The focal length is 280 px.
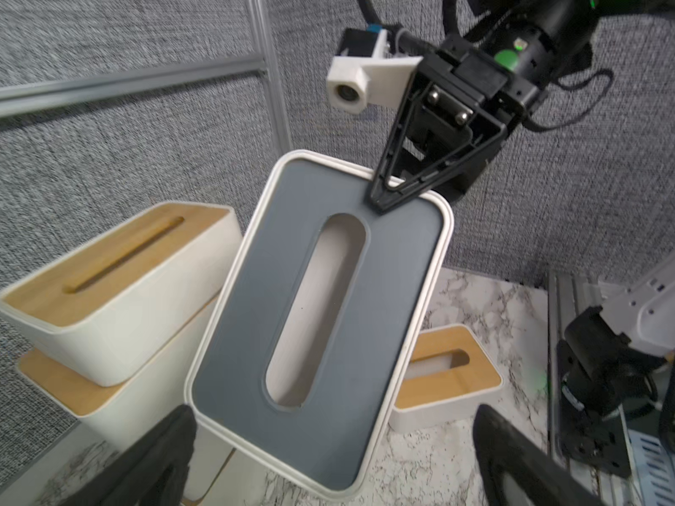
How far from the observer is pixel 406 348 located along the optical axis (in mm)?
164

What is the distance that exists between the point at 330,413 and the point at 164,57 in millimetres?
682

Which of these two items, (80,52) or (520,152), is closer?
(80,52)

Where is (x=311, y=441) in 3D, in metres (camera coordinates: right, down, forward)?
(-0.015, 0.101, 0.159)

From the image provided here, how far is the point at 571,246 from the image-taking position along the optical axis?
0.64 meters

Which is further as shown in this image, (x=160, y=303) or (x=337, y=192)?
(x=160, y=303)

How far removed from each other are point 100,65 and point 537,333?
90.1 cm

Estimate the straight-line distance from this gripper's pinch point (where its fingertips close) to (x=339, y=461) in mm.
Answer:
85

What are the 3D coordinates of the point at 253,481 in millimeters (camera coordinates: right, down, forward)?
(-120, 305, 391)

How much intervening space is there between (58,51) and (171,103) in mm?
175

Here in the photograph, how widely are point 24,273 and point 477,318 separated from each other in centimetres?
81.2

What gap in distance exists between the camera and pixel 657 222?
1.802 ft

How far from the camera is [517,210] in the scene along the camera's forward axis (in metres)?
0.65

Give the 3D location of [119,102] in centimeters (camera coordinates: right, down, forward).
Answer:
(-39.6, -25.5, 50.1)

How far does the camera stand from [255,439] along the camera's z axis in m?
0.16

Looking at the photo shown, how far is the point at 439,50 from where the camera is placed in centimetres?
17.0

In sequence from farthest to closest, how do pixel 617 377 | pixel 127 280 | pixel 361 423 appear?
pixel 617 377, pixel 127 280, pixel 361 423

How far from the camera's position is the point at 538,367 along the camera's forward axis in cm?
49.8

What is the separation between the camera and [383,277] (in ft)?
0.57

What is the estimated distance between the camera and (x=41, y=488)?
15.88 inches

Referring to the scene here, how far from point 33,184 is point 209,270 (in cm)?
39.9

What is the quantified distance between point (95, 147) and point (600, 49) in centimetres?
85.8

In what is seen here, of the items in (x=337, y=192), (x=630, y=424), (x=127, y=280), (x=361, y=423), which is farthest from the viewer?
(x=630, y=424)

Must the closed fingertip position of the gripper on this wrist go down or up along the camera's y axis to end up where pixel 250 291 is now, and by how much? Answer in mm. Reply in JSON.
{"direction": "up", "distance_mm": 29}

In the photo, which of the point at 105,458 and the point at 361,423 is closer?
the point at 361,423

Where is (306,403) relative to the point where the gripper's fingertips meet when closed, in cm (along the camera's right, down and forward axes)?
(-1.5, 3.0, 6.9)

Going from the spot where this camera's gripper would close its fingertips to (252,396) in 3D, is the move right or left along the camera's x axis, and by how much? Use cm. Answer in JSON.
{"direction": "left", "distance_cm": 4.8}
